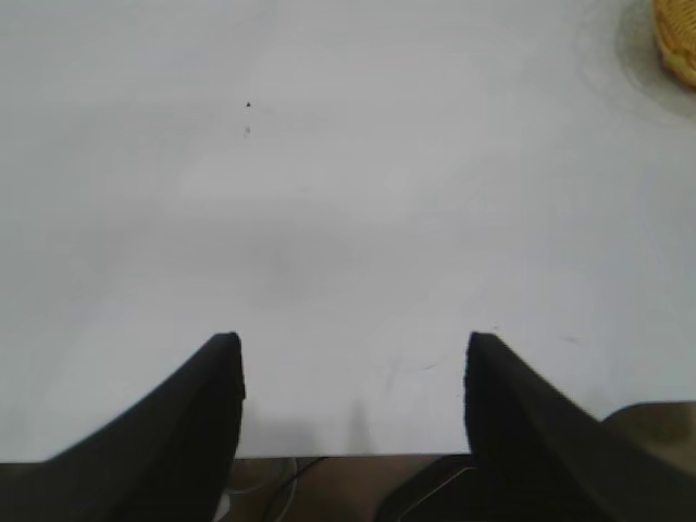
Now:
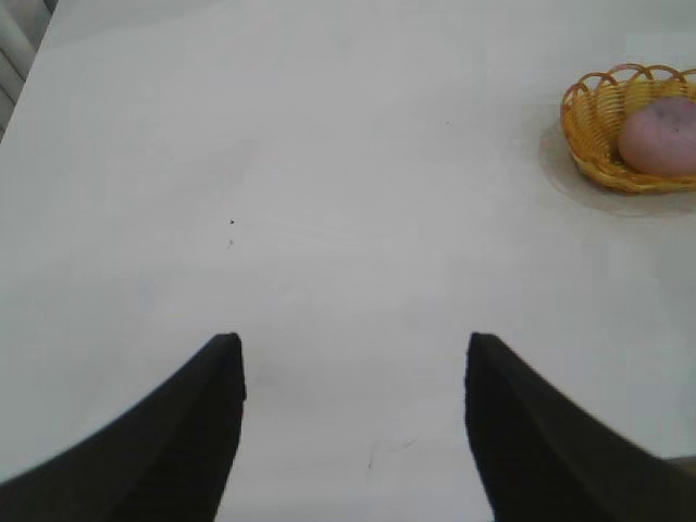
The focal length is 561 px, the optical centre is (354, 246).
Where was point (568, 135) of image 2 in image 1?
[659, 17]
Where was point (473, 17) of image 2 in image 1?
out of view
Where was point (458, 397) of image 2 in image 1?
[487, 322]
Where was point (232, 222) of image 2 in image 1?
[249, 105]
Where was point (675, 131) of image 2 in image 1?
out of view
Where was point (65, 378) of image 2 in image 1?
[71, 270]
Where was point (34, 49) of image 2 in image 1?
out of view
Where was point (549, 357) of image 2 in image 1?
[593, 285]
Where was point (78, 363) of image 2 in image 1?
[84, 254]
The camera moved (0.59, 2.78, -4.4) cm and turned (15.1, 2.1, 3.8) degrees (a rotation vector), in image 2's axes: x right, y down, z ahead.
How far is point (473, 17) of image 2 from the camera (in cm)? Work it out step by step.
In image 1: out of view, so can't triangulate
Depth by eye: about 57.2 cm
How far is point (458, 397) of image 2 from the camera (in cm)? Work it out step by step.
In image 1: (487, 322)
Lens distortion: small
Without the rotation = (487, 322) rotated by (-15.1, -2.1, -3.8) degrees = (484, 471)
Disparity in y = 471 - 397 = 74 px
Pixels from centre = 471 - 246 = 225 px
Depth = (focal length * move down - pixels from centre * move ahead) / disparity = (561 * 2.78 - 225 * (-4.4)) / 74 = (1559.58 - (-990)) / 74 = 2549.58 / 74 = 34.5 cm
